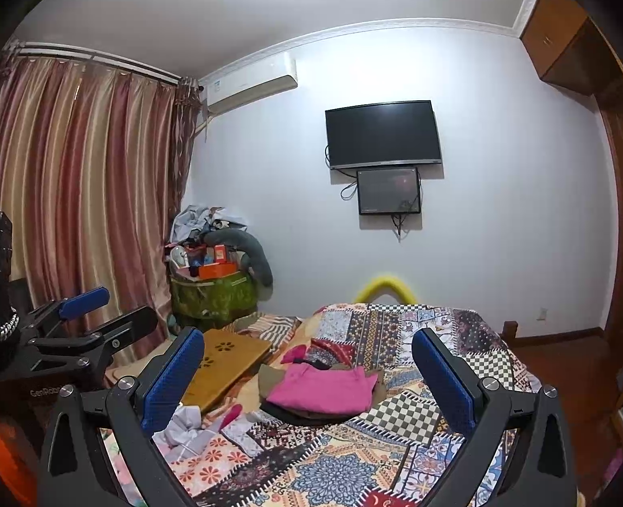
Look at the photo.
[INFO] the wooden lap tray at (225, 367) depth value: 760 millimetres
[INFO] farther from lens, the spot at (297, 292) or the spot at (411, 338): the spot at (297, 292)
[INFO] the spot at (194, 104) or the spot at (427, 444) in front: the spot at (427, 444)
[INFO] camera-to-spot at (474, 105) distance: 1191 millimetres
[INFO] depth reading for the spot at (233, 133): 1897 millimetres
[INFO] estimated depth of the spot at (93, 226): 1149 millimetres
